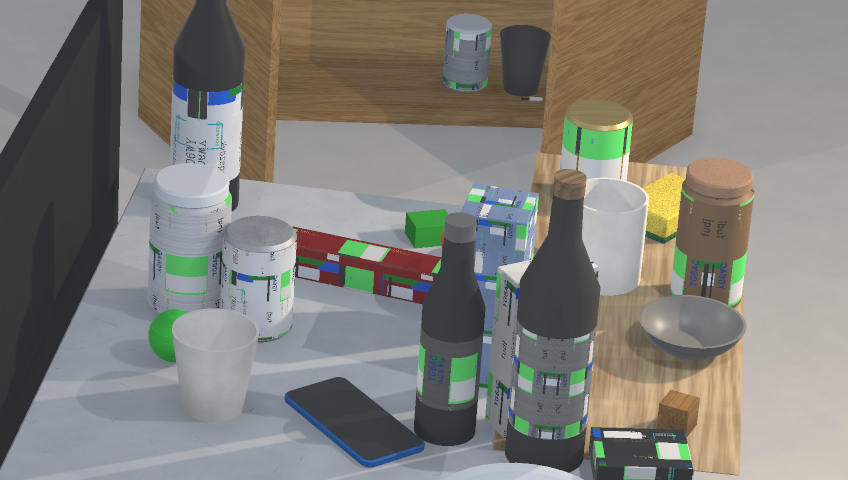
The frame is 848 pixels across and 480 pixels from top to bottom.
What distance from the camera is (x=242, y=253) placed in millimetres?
3328

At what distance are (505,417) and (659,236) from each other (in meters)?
0.462

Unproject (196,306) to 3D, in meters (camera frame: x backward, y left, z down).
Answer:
(-3.390, 0.231, 0.067)

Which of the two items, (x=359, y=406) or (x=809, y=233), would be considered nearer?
(x=359, y=406)

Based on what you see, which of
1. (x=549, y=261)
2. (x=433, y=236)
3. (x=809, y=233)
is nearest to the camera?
(x=549, y=261)

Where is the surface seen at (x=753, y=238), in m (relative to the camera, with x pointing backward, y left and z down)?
(-5.077, -0.500, -0.002)

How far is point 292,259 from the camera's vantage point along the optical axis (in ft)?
10.997

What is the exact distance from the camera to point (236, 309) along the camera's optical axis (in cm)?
336.0

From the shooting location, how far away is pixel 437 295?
10.374 feet

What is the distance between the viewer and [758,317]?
4.859 m

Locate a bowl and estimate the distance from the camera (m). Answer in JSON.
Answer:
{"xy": [691, 326], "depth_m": 3.448}

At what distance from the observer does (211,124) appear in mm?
3555

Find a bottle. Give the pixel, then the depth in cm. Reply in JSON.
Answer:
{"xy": [555, 340], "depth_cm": 311.6}

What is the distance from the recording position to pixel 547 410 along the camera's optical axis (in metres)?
3.152

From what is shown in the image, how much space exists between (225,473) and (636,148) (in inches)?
85.57

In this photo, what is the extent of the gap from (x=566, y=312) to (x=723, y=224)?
0.380 m

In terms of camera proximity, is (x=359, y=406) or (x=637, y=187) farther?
(x=637, y=187)

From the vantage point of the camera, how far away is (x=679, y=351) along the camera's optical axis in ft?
11.052

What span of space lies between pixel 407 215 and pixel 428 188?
1.567 meters
